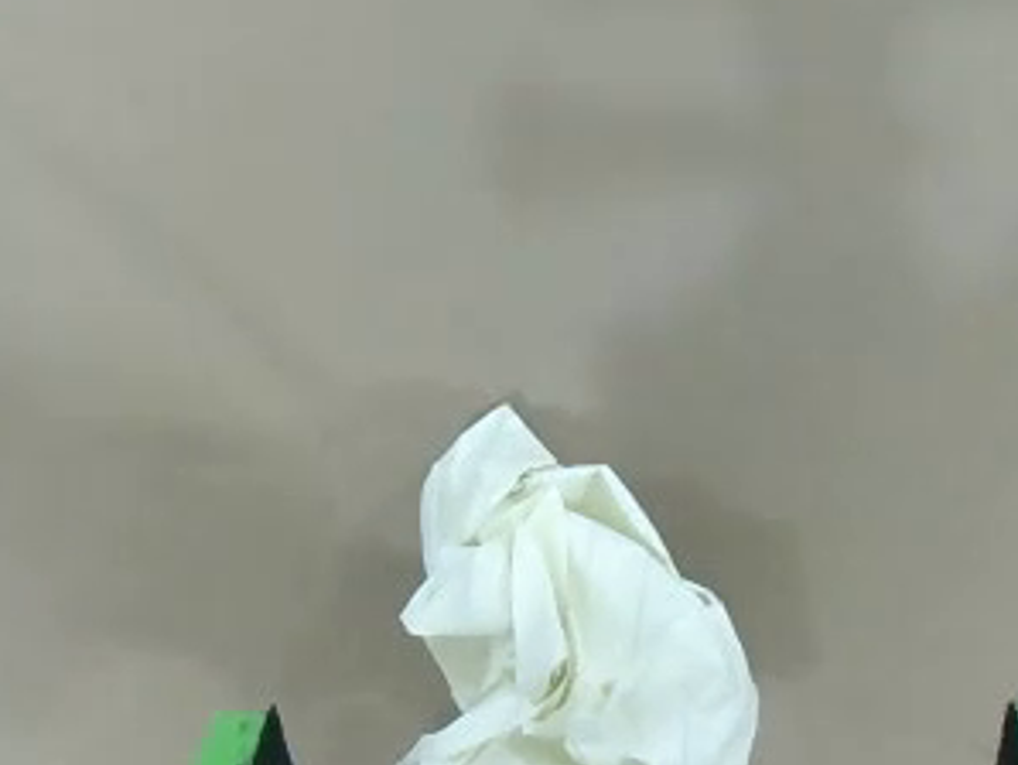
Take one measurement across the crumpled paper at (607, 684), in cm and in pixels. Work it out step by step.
Physical size ≈ 4.2 cm
Opposite edges: (428, 654), (755, 710)
Size in pixels = √((755 - 428)² + (710 - 654)²) = 332 px
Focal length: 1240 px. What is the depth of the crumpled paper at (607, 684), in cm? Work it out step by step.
Distance from the camera = focal length · physical size / size in pixels = 1240 · 4.2 / 332 = 15.7 cm
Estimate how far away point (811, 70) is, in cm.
16.2
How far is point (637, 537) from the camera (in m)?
0.153
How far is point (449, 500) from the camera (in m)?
0.168
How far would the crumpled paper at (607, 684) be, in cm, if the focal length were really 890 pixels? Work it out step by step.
Distance from the camera = focal length · physical size / size in pixels = 890 · 4.2 / 332 = 11.3 cm
